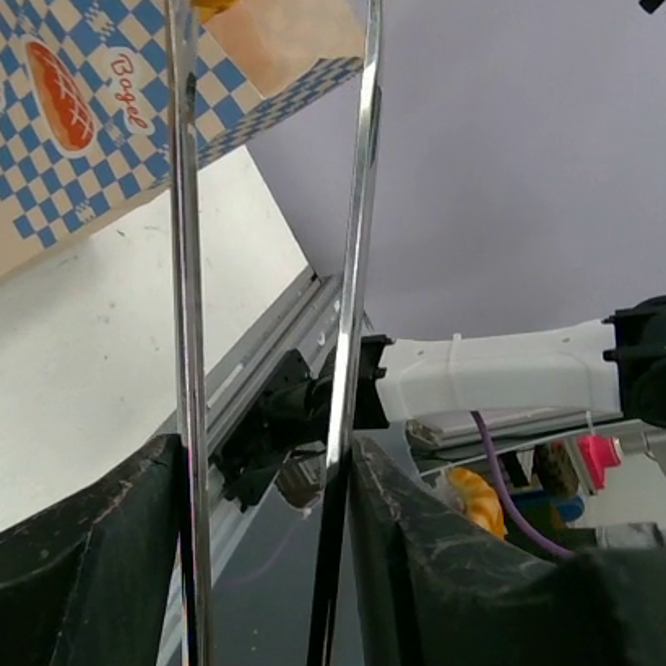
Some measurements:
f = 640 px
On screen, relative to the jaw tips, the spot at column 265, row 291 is higher.
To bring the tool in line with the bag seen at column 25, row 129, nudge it left.
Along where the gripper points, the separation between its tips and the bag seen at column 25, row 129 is 0.221 m.
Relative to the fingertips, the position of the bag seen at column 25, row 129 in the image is higher.
